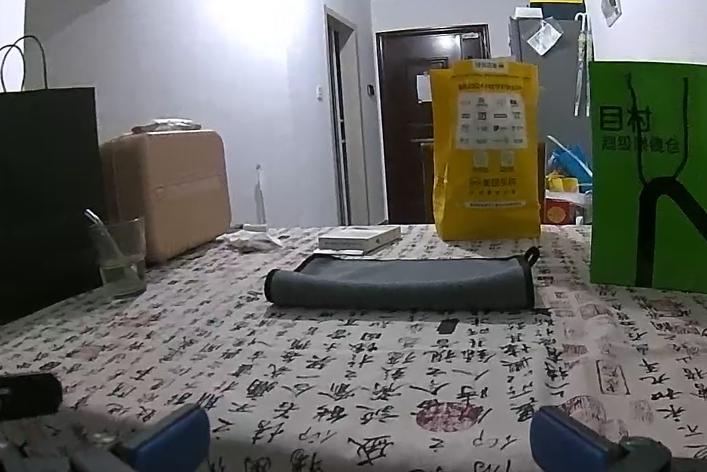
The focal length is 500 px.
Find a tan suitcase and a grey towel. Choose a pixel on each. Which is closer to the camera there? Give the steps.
Tan suitcase: at (168, 179), depth ≈ 80.3 cm
Grey towel: at (323, 282), depth ≈ 53.3 cm
Comparison: 53.3 < 80.3
Closer: grey towel
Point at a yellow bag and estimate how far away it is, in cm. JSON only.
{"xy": [486, 189], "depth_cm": 79.7}
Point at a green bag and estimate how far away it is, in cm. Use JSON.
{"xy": [660, 165], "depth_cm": 48.6}
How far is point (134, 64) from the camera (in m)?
3.187
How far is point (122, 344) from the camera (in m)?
0.465
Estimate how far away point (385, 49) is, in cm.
477.4
